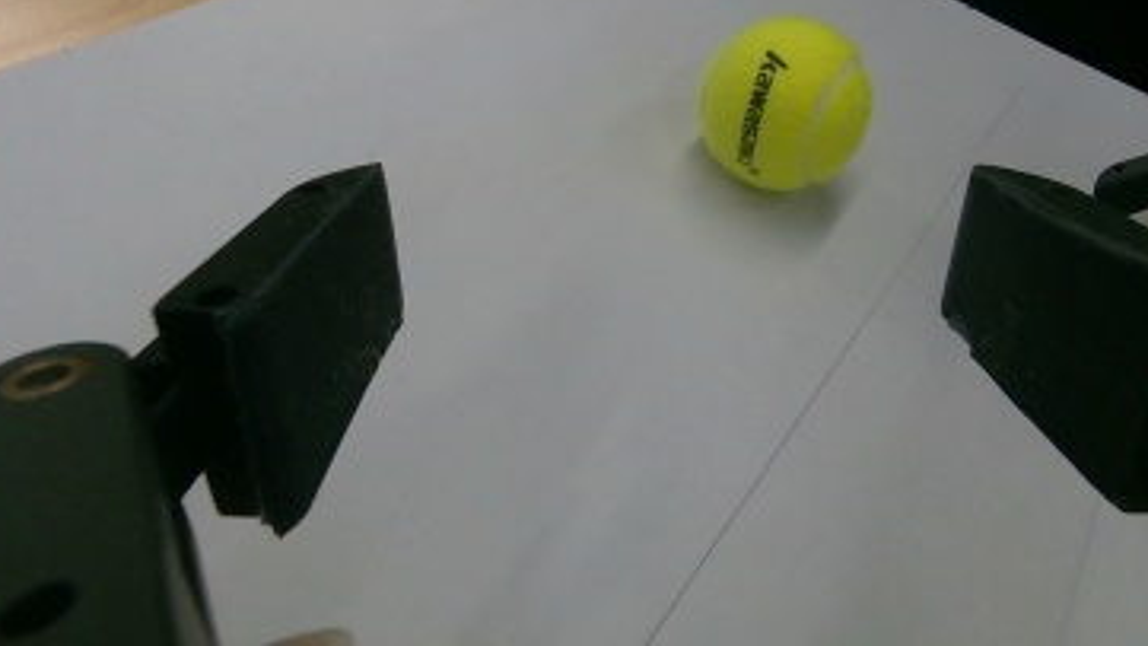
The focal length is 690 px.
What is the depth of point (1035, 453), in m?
0.232
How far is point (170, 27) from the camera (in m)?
0.288
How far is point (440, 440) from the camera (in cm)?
19.7
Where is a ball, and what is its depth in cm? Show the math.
Location: (787, 103)
Endpoints: (785, 17), (785, 192)
Apparent size = 192 − 17 = 175 px
True size ≈ 6.4 cm
Distance from the camera = focal length × true size / apparent size = 690 × 6.4 / 175 = 25.2 cm
